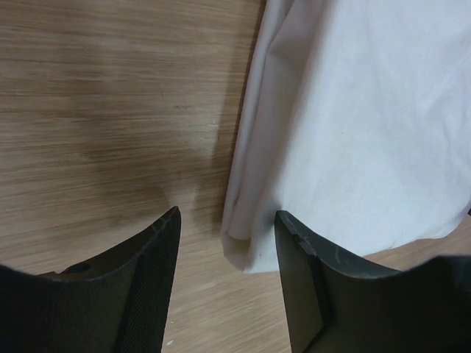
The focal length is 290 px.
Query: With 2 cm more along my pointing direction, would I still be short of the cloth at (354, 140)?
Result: Yes.
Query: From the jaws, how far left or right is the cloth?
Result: Right by 7.6 cm.
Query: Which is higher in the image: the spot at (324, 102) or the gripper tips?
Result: The spot at (324, 102).
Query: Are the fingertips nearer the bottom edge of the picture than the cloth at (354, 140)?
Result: Yes.
